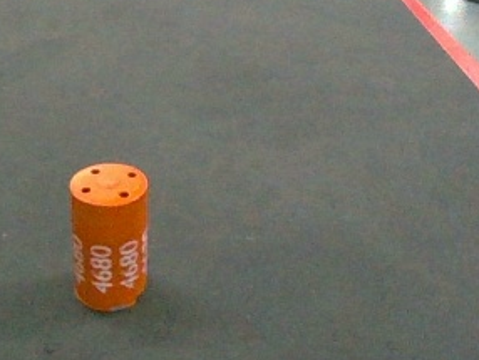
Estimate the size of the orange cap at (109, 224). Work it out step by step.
True size ≈ 8.6 cm
Edge pixels: (109, 163), (109, 312)
Size in the image = 312 − 163 = 149 px
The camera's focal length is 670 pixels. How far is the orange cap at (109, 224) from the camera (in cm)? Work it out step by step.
Distance from the camera = focal length × true size / size in the image = 670 × 8.6 / 149 = 38.7 cm
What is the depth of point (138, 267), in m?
0.39
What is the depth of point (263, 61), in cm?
73.5
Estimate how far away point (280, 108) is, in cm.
64.2
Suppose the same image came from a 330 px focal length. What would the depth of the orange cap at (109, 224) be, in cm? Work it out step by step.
Distance from the camera = focal length × true size / size in the image = 330 × 8.6 / 149 = 19.0 cm
